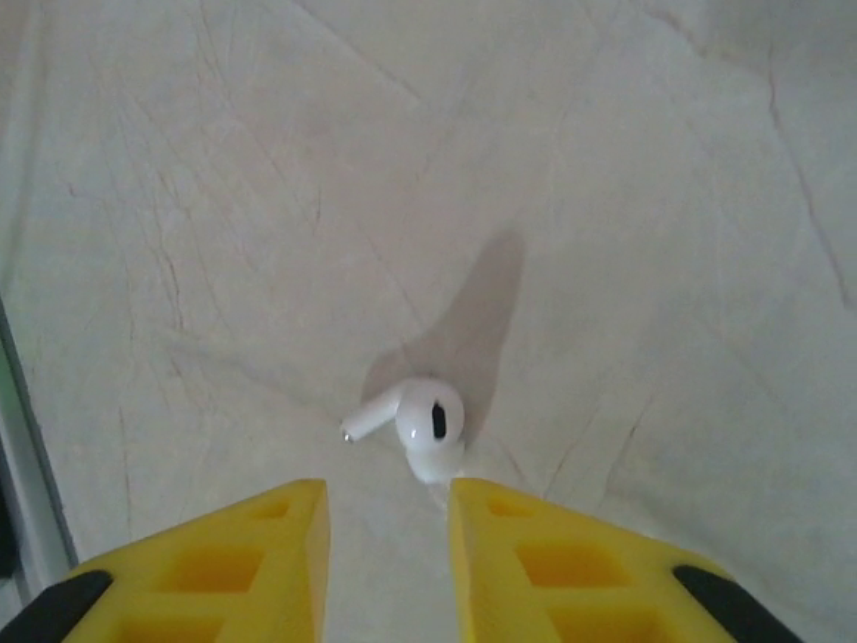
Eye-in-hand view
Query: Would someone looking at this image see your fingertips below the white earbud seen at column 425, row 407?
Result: yes
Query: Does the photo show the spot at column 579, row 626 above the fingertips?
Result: no
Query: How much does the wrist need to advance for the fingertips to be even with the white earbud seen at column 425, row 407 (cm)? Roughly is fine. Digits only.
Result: 4
